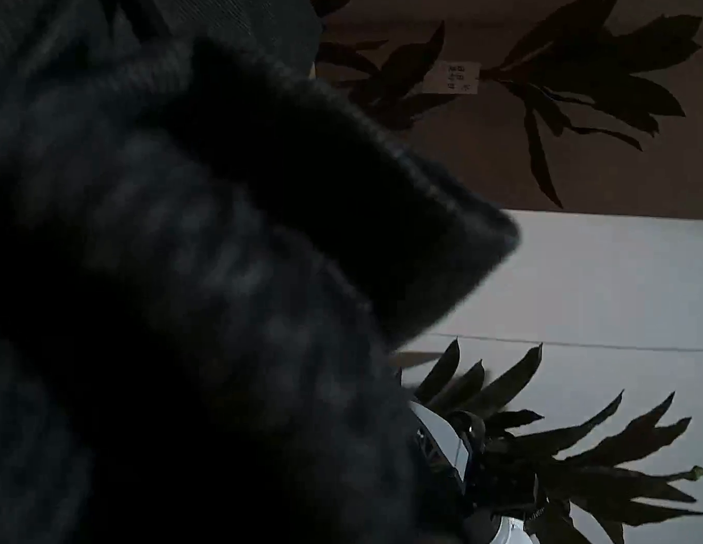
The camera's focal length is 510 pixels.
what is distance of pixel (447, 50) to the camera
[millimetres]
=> About 1313 millimetres
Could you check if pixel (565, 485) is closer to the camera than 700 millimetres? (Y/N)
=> N
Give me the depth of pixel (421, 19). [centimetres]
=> About 134.4 centimetres
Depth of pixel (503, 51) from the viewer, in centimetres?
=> About 130.4 centimetres
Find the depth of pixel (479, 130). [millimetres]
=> About 1283 millimetres
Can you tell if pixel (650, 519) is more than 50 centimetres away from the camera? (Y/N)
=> Y
